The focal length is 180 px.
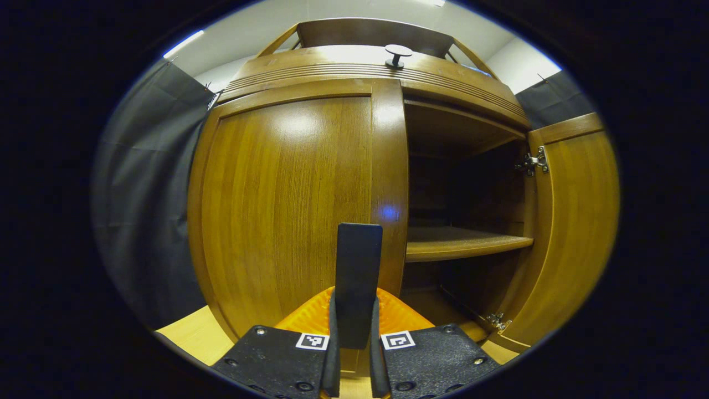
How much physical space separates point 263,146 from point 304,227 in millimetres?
108

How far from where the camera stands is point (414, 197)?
1.707 ft

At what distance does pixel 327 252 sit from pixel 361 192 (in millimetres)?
72

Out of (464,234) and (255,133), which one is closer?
(255,133)

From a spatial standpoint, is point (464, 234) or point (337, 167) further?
point (464, 234)

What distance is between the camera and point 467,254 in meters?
0.20

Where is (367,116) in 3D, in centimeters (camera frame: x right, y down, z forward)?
(1.3, -9.3, 14.9)

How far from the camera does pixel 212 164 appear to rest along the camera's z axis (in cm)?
16.5

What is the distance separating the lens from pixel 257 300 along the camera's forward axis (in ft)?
0.54

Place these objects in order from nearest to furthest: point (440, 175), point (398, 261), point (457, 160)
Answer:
point (398, 261) < point (457, 160) < point (440, 175)

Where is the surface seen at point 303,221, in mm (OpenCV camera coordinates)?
(-48, 21, 163)

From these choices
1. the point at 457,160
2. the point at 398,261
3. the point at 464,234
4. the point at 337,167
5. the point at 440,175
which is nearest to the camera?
the point at 398,261

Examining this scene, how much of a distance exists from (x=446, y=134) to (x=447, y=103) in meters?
0.11

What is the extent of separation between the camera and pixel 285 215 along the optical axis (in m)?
0.16

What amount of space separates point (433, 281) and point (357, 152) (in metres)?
0.62

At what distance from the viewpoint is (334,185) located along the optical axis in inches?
6.31

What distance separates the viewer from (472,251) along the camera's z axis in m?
0.20

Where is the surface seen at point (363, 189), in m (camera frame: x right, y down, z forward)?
(0.009, -0.013, 0.157)

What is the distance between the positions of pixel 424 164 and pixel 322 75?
435 mm

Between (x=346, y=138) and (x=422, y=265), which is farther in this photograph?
(x=422, y=265)

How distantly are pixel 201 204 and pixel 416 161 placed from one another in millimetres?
544

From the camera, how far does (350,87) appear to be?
152 mm

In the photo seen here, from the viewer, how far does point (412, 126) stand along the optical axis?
26.7 centimetres
